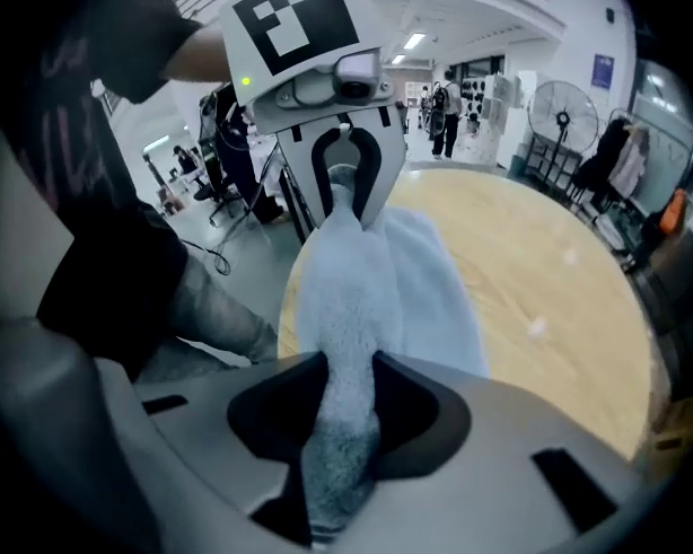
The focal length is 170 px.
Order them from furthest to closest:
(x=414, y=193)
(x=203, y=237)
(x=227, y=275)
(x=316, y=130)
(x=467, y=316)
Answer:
(x=203, y=237) > (x=227, y=275) > (x=414, y=193) > (x=467, y=316) > (x=316, y=130)

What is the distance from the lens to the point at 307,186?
0.412 feet

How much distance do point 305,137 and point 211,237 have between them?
7.824 ft

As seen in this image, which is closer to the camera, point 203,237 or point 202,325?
point 202,325

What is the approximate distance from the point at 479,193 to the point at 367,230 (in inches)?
10.59

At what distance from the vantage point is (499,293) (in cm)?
13.7

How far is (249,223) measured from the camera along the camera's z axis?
5.767 feet

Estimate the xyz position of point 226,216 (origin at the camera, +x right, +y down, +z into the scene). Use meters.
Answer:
(-1.661, -0.822, 1.988)

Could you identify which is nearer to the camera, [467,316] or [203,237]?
[467,316]

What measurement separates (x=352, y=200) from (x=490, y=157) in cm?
393.0

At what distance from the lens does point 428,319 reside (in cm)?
13.6

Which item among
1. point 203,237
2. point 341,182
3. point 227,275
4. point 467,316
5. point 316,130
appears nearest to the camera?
point 316,130

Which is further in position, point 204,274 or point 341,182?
point 204,274

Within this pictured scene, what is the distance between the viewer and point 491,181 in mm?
268

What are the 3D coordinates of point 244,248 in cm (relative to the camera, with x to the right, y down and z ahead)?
(-101.9, -27.4, 154.0)

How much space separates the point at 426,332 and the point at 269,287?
1.269 m

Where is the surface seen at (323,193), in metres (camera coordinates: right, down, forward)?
(-0.020, -0.070, 0.133)

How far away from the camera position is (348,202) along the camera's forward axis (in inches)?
6.21

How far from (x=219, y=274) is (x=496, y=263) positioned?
6.165 feet

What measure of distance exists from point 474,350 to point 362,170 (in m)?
0.195

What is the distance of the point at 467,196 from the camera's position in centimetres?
24.1

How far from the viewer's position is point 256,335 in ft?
1.551

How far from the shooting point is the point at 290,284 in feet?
0.598
